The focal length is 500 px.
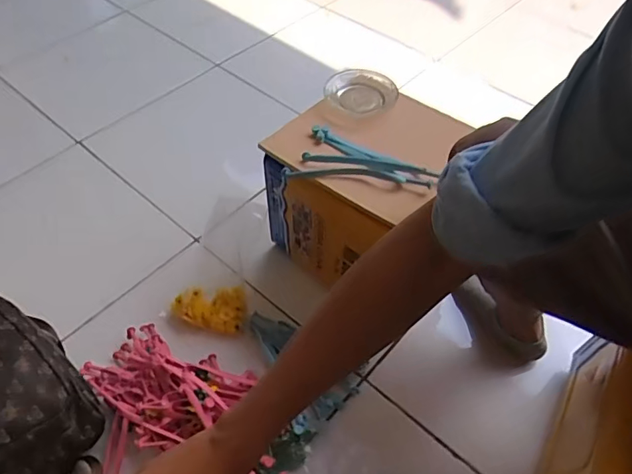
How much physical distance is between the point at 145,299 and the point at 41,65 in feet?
2.476

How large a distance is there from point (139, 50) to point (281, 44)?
0.364 m

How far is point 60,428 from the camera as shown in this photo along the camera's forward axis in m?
0.623

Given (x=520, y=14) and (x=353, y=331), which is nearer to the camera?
(x=353, y=331)

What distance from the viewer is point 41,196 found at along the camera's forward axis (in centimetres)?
100.3

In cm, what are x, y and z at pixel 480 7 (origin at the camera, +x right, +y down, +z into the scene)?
(44.9, -62.4, 136.2)

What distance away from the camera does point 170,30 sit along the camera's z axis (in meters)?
1.298

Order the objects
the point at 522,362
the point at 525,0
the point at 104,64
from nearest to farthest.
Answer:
1. the point at 522,362
2. the point at 104,64
3. the point at 525,0

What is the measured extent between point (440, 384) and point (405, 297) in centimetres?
48.2

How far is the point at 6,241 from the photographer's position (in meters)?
1.001

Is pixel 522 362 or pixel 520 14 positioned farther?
pixel 520 14

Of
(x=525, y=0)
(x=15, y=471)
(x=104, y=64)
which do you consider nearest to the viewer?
(x=15, y=471)

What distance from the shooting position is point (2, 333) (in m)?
0.641

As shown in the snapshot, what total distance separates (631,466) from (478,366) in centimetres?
28.5

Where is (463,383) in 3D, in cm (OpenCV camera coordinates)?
(23.0, 22.9, 78.3)

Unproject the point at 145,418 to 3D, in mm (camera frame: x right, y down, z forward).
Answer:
(-227, 242, 666)

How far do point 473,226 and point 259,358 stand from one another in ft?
1.913

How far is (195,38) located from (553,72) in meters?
0.957

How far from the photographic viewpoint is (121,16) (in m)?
1.322

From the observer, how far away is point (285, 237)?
0.836 metres

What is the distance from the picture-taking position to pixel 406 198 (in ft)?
2.140

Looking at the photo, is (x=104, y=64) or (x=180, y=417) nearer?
(x=180, y=417)

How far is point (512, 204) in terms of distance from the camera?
29.4cm
